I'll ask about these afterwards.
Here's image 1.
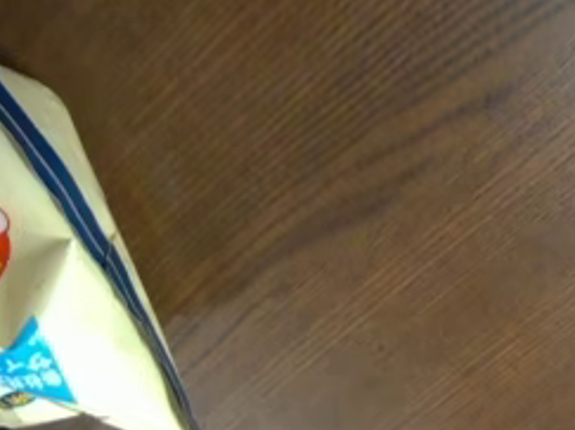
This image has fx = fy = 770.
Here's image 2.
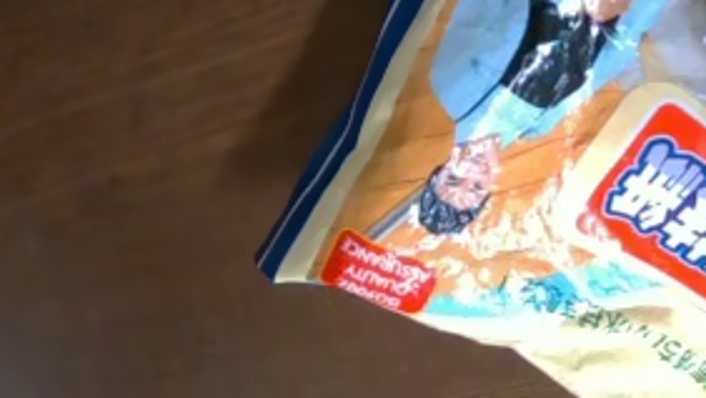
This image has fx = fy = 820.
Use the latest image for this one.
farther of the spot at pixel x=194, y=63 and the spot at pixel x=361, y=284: The spot at pixel x=194, y=63
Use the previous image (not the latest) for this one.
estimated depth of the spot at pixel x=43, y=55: 8.9 inches
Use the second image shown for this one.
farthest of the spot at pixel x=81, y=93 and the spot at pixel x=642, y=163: The spot at pixel x=81, y=93
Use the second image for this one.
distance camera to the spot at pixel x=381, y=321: 10.1 inches
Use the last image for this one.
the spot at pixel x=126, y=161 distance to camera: 10.4 inches
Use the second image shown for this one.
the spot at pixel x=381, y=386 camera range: 10.3 inches
